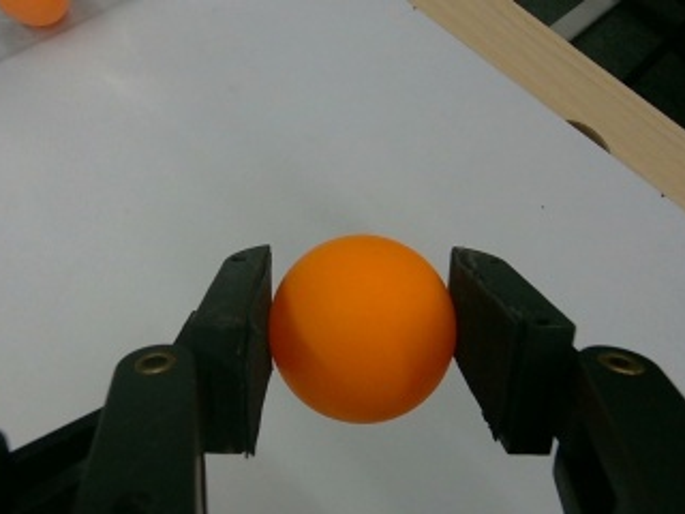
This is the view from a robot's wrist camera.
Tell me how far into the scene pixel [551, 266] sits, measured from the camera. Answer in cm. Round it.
26 centimetres.
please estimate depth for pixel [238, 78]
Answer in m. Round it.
0.27 metres.
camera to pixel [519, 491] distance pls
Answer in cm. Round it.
21 centimetres.
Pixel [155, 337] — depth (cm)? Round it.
21 centimetres.
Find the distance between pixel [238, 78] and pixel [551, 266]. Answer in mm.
208 millimetres.
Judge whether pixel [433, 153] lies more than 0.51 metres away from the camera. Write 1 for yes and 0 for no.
0
